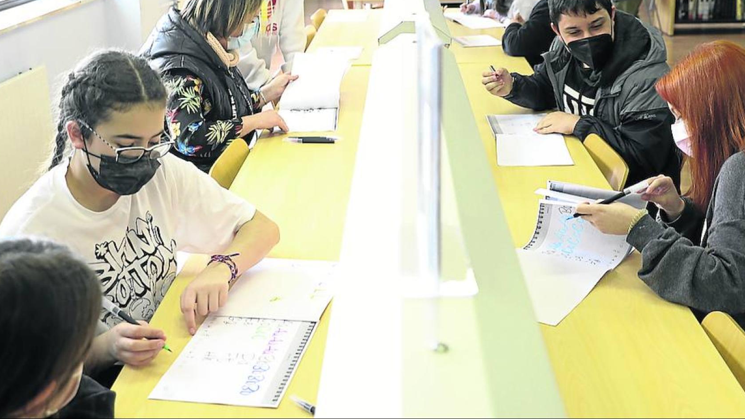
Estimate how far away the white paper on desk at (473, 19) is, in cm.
474.2
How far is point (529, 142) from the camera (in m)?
2.607
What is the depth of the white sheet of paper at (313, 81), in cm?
310.0
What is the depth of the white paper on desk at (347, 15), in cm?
500.8
